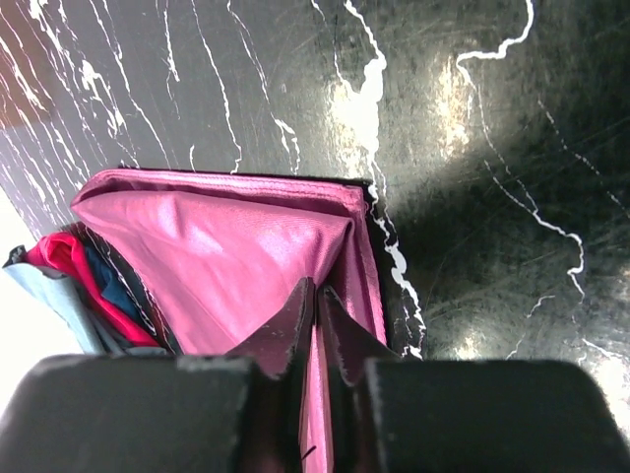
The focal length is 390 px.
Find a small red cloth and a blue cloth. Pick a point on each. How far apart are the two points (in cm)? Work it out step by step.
Small red cloth: at (60, 251), depth ≈ 40.6 cm
Blue cloth: at (112, 290), depth ≈ 41.1 cm
Difference in the image plane ≈ 6.8 cm
Depth difference = 41.1 - 40.6 = 0.5 cm
Distance = sqrt(difference in the image plane^2 + depth difference^2) = sqrt(6.8^2 + 0.5^2) = 6.8 cm
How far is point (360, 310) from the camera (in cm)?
16.0
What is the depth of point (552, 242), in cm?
10.1
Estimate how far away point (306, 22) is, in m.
0.115
